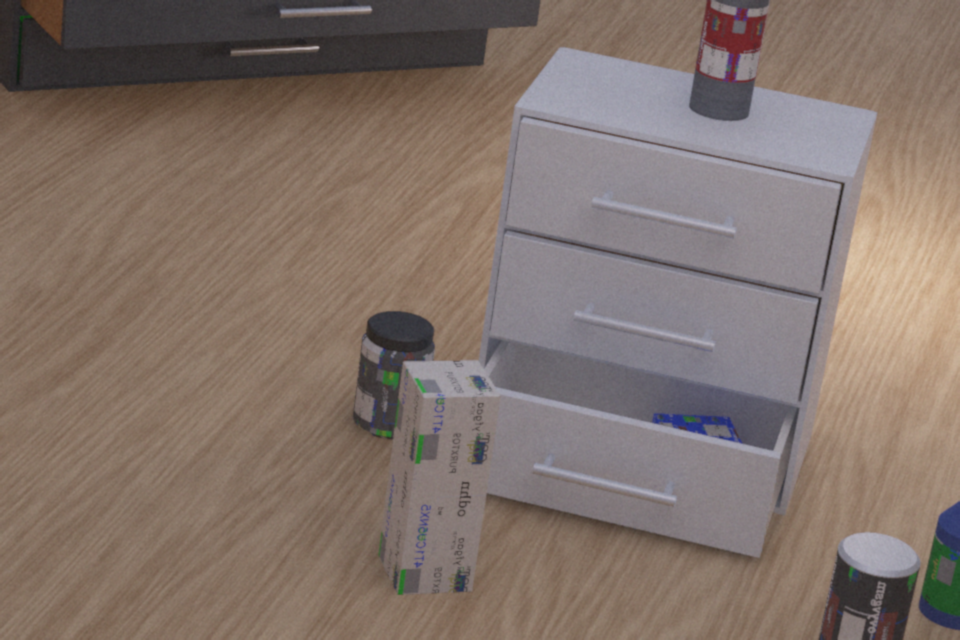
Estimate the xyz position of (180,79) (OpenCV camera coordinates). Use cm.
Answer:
(-39.8, -32.0, 348.9)

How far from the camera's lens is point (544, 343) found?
258.9 centimetres

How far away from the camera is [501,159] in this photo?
3.386m

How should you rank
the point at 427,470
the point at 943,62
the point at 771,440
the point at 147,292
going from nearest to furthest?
the point at 427,470 → the point at 771,440 → the point at 147,292 → the point at 943,62

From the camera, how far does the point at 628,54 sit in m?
3.831

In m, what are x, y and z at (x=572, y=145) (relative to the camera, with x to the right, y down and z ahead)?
(0.088, -0.166, 2.501)

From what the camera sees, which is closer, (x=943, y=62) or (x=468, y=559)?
(x=468, y=559)

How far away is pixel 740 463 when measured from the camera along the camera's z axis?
2.473 m

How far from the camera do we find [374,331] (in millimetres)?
2607

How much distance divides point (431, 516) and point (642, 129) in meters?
0.436

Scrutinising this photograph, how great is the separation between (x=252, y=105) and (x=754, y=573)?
1.222 m

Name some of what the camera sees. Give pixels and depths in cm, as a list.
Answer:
- box [438, 476]: 233.1 cm

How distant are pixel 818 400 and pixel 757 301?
284 mm

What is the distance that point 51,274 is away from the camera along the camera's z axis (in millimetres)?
2897

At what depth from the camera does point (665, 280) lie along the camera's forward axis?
2.530 metres

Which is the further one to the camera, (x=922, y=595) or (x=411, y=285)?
(x=411, y=285)

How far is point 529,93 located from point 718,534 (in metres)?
0.463

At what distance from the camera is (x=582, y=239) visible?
8.320 feet
